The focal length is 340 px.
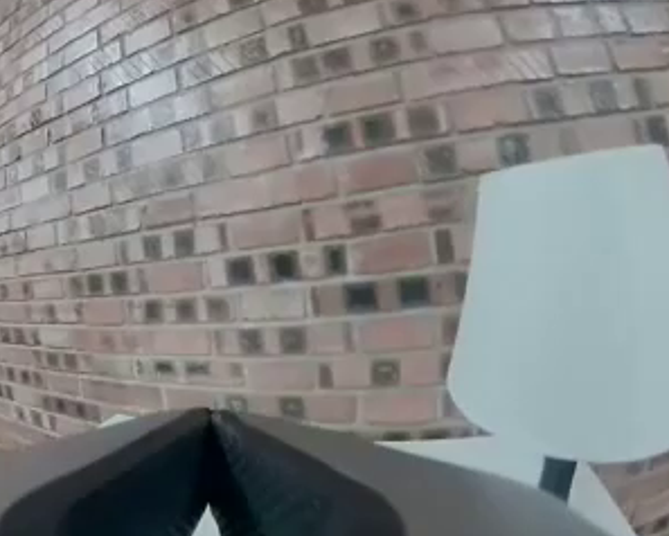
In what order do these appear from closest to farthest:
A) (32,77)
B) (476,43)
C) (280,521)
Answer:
(280,521)
(476,43)
(32,77)

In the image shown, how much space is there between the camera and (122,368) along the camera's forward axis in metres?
0.571

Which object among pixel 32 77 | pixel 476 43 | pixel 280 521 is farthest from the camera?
pixel 32 77

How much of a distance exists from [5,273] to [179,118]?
0.620 metres

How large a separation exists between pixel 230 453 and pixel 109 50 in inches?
29.49

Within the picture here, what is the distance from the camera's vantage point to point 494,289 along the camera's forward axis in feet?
0.821

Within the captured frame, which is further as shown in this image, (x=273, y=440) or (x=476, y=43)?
(x=476, y=43)

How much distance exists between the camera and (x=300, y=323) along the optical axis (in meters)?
0.530

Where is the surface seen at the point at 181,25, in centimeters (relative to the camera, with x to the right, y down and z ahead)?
(-24.5, -44.1, 47.8)

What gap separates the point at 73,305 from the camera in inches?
22.28

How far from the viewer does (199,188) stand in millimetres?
515

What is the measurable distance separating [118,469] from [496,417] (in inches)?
8.87

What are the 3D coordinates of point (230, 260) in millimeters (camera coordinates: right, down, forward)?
(-163, -11, 527)

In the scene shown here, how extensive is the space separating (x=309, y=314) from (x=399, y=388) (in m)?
0.177

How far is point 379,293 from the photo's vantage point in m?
0.516

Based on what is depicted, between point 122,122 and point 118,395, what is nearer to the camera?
point 122,122

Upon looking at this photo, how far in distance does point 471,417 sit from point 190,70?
0.606 m

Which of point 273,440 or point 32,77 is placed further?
point 32,77

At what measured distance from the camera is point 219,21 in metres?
0.475

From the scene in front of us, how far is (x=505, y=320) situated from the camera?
233 millimetres

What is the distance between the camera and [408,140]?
486 millimetres

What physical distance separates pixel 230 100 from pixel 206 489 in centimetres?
53.9

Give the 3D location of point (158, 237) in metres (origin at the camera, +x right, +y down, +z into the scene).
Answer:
(-0.300, -0.050, 0.531)
